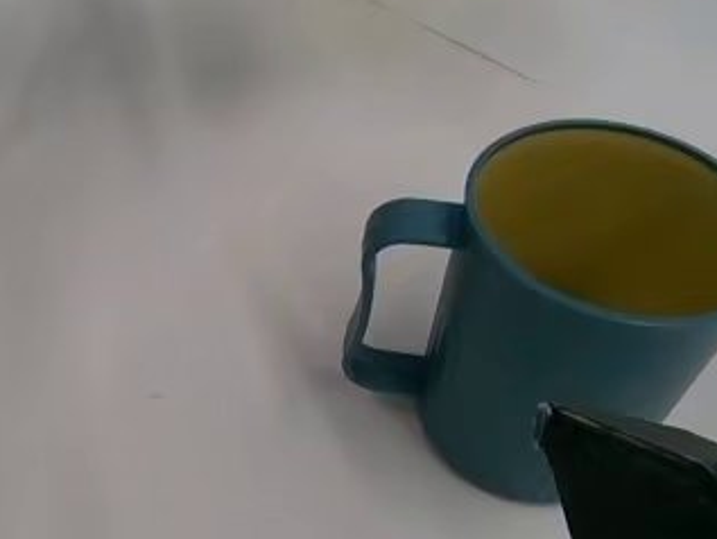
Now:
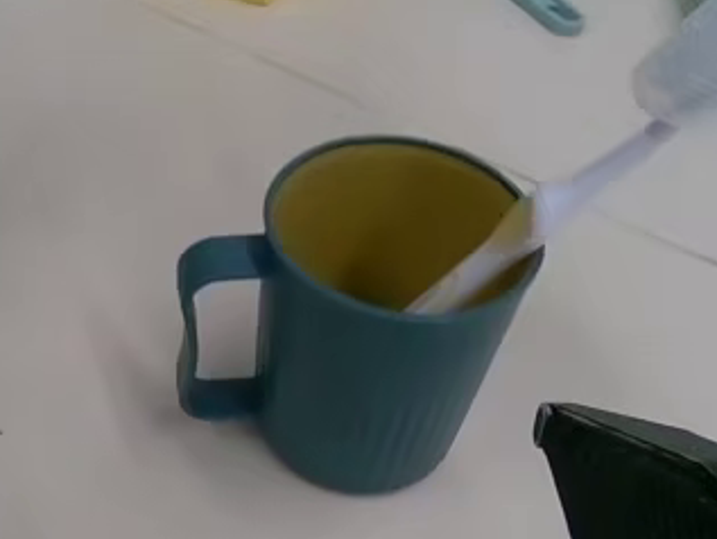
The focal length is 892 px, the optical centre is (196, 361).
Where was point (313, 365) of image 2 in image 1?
[497, 351]
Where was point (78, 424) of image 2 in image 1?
[229, 392]
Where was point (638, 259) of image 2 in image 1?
out of view
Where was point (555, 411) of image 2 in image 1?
on the gripper
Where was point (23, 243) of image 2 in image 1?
[181, 205]
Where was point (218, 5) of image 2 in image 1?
out of view
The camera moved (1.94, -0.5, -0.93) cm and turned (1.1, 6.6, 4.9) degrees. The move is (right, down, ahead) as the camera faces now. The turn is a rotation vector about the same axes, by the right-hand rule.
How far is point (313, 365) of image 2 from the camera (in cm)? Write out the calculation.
Match in image 1: (497, 351)
Lens distortion: small
Without the rotation = (497, 351) rotated by (-1.1, -6.6, -4.9) degrees = (385, 348)
Parallax in x = 385 − 313 = 72 px
Pixels from centre = 385 − 196 = 189 px
Depth = (focal length × move right − pixels from centre × move ahead) ÷ parallax = (892 × 1.94 − 189 × (-0.93)) ÷ 72 = (1730.48 − (-175.77)) ÷ 72 = 1906.25 ÷ 72 = 26.5 cm
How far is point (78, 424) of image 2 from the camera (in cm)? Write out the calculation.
Match in image 1: (229, 392)
Lens distortion: small
Without the rotation = (229, 392) rotated by (-1.1, -6.6, -4.9) degrees = (129, 411)
Parallax in x = 129 − 78 = 51 px
Pixels from centre = 129 − 196 = -67 px
Depth = (focal length × move right − pixels from centre × move ahead) ÷ parallax = (892 × 1.94 − (-67) × (-0.93)) ÷ 51 = (1730.48 − 62.31) ÷ 51 = 1668.17 ÷ 51 = 32.7 cm
